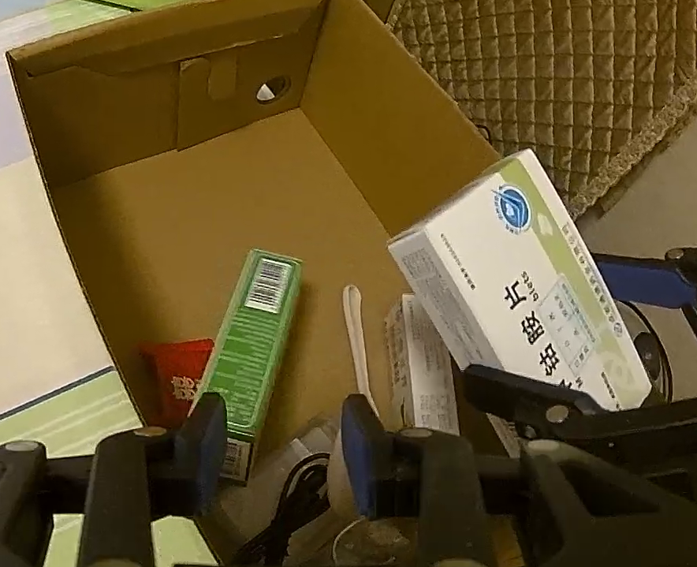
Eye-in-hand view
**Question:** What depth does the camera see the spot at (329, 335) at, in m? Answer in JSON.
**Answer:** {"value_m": 0.38}

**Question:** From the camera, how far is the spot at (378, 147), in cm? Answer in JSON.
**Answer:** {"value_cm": 39}

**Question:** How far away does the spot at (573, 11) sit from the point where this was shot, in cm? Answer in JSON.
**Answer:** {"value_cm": 62}

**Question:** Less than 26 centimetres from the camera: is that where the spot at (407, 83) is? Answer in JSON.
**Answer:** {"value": false}

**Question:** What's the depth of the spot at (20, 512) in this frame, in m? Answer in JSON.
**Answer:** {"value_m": 0.07}

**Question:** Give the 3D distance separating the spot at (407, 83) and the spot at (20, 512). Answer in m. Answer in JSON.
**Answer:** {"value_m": 0.32}

